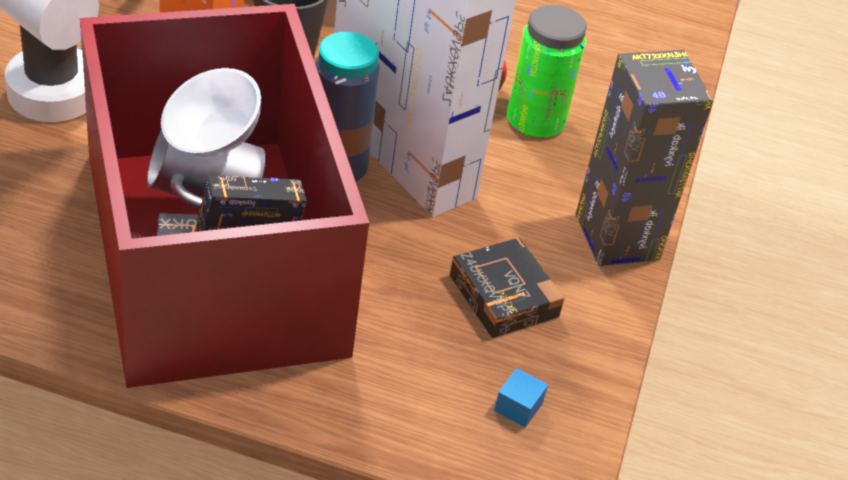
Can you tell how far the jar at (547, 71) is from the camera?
About 144 cm
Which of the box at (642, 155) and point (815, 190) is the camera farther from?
Point (815, 190)
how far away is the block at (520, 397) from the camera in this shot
About 122 cm
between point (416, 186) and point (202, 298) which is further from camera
Point (416, 186)
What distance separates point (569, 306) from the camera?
About 134 cm
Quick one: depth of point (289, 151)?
About 140 cm
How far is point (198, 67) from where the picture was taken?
About 136 cm
